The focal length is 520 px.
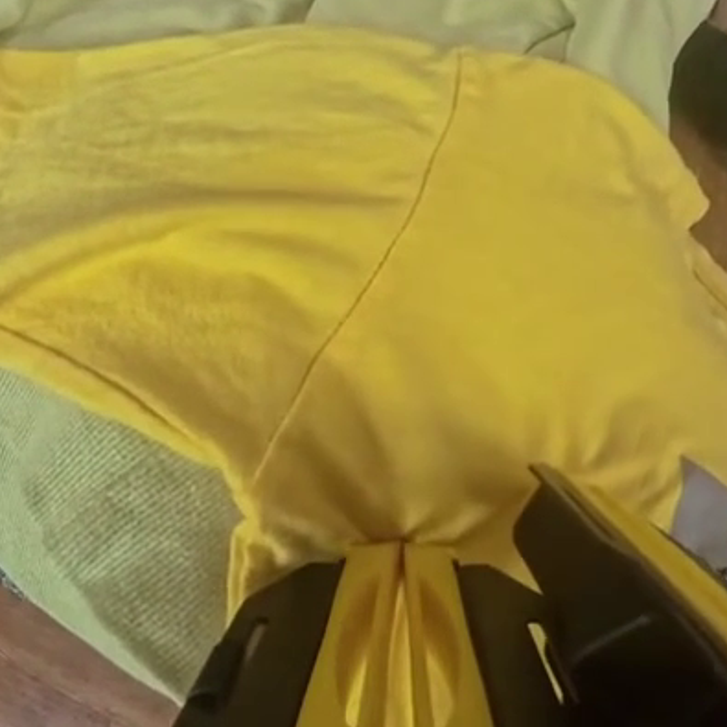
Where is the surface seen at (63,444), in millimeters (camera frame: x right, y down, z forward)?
(-97, 20, 154)

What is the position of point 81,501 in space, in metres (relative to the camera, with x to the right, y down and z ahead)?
(-0.088, 0.037, 0.146)

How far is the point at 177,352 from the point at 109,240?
47 mm

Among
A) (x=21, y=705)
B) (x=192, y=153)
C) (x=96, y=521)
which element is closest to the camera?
(x=96, y=521)

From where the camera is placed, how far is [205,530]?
0.148 metres

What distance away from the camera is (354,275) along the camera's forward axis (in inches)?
6.96

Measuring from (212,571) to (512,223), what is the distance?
17.0 cm

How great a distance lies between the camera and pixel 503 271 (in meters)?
0.199

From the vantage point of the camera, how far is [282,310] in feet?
0.550

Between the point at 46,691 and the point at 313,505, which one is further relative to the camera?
the point at 46,691

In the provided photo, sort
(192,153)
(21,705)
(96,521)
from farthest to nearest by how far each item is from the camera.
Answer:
(21,705) > (192,153) > (96,521)

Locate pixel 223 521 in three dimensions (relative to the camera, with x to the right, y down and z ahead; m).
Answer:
(-0.043, 0.046, 0.150)

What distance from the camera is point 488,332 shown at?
19.1 cm

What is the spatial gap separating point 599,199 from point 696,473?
5.52 inches

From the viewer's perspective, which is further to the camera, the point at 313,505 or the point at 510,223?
the point at 510,223

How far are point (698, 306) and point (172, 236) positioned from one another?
260mm

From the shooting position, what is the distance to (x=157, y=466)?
0.148 meters

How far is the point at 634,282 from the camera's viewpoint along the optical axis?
0.749 ft

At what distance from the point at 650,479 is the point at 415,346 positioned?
125 millimetres

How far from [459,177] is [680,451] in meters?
0.158

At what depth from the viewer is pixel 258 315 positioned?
165 millimetres

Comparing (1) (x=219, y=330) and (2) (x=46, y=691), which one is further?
(2) (x=46, y=691)

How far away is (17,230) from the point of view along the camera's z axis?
0.558 ft
